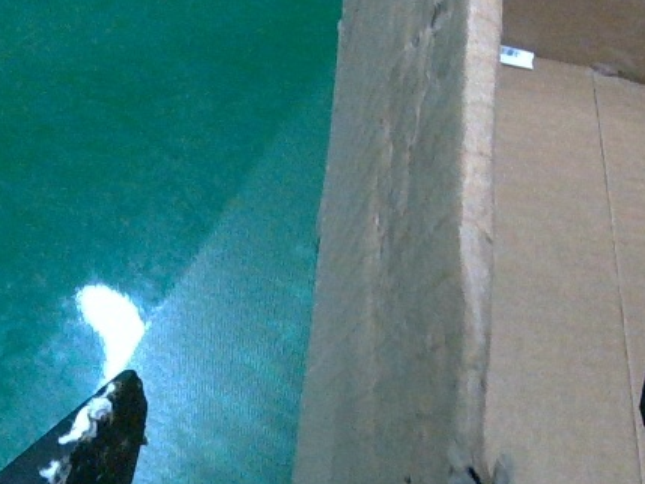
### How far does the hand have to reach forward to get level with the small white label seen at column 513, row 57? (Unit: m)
roughly 0.283 m

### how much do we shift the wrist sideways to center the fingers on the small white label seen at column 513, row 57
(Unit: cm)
8.7 cm to the right

